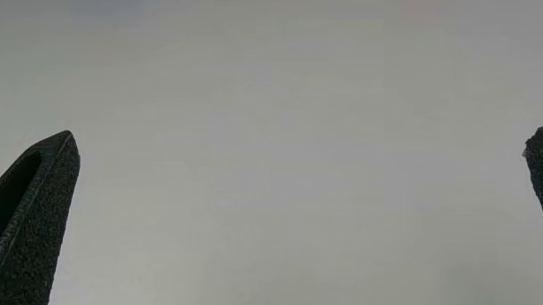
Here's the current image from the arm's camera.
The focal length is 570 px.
* **which nearer the surface at [310, 48] vs the surface at [376, 217]:** the surface at [376, 217]
* **nearest to cam (the surface at [221, 194]|the surface at [120, 95]):** the surface at [221, 194]
* **distance the surface at [120, 95] to the surface at [376, 217]:** 19 cm
* **lens-to-surface at [466, 183] distance:** 30 cm
* **depth gap the surface at [102, 60] vs the surface at [425, 189]:** 11 cm
* **3D distance between the surface at [310, 48] and the surface at [102, 60]:** 15 cm
